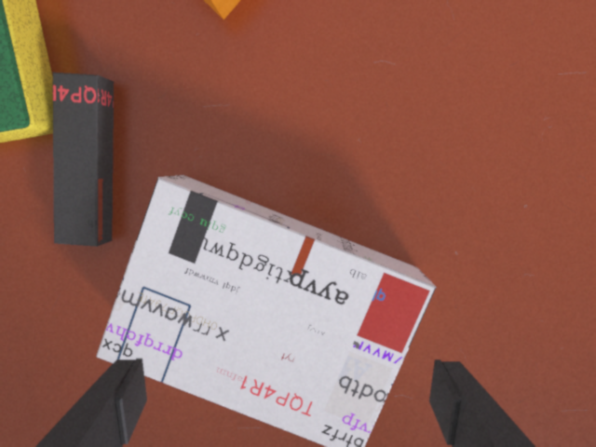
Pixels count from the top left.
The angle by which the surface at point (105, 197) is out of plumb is 0 deg.
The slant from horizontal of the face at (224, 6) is 90 deg.
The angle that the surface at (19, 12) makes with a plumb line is 0 deg.
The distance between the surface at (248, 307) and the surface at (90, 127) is 4.9 inches.
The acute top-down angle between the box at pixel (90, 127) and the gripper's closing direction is 87 deg.
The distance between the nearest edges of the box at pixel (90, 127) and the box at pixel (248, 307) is 1.0 inches.
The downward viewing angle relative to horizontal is 82 deg.
